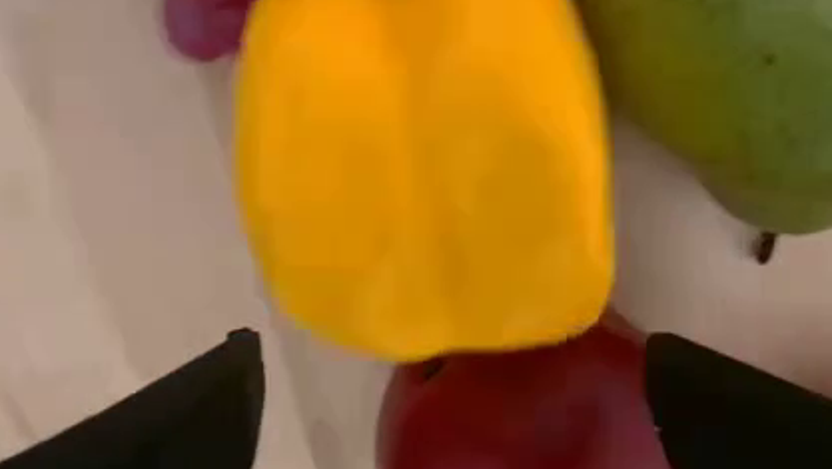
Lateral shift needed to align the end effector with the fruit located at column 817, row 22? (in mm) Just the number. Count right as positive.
43
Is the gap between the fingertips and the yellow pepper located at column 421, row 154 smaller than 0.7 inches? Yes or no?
no
